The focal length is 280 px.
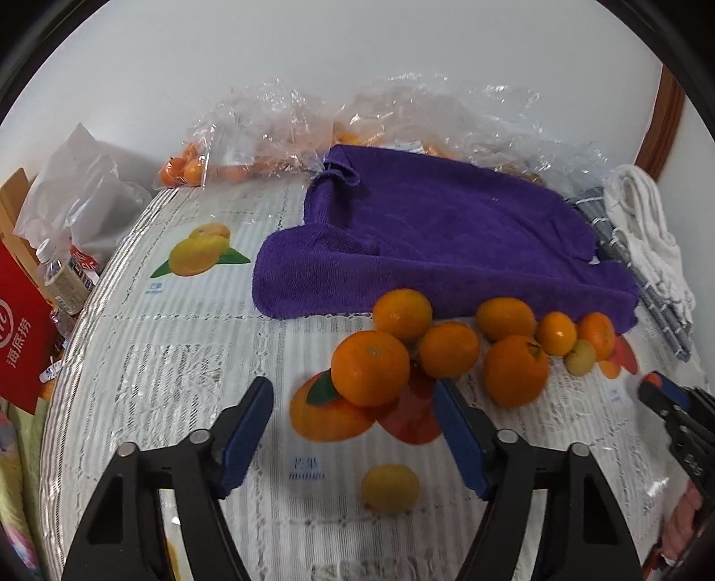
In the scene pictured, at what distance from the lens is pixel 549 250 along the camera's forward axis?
0.243 meters

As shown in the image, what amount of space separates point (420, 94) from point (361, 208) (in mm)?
222

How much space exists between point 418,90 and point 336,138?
0.149m

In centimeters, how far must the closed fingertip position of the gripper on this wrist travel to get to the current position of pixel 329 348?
3.3

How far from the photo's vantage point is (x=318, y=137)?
0.870ft

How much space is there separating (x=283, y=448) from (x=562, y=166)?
0.458m

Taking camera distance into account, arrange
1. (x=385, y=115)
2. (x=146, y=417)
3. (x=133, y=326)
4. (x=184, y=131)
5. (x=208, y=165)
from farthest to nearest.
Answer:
(x=184, y=131)
(x=385, y=115)
(x=208, y=165)
(x=133, y=326)
(x=146, y=417)

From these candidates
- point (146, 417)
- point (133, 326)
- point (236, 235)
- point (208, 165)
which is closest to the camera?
point (146, 417)

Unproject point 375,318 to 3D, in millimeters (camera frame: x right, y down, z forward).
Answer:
(12, 5, 153)

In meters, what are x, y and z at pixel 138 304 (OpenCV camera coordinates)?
(-0.163, -0.004, 0.162)

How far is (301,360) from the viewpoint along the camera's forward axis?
15.2cm

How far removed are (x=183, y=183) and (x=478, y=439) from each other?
373 mm

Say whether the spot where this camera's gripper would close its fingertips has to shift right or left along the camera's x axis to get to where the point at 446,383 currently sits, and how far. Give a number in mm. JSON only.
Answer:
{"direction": "right", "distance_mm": 34}

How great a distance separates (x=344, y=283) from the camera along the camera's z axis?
157 millimetres

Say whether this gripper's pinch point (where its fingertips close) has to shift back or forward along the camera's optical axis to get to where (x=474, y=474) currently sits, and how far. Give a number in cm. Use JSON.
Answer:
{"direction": "back", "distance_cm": 6.9}

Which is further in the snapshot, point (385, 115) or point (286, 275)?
point (385, 115)

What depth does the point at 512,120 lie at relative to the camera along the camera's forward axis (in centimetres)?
28.0

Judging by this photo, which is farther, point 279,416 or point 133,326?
point 133,326

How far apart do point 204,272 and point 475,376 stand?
20.2 centimetres

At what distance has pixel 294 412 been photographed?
0.435 ft

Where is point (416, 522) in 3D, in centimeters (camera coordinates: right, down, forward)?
(3.0, 10.2, 10.0)

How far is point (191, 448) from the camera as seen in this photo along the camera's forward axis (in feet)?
0.207

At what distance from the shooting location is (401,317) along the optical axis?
145 mm

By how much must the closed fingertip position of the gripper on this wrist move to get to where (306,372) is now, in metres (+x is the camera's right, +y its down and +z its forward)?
(-0.026, 0.000, 0.017)

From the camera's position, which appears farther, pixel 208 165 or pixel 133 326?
pixel 208 165

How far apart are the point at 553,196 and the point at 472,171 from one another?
5.36 inches

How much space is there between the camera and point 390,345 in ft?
0.434
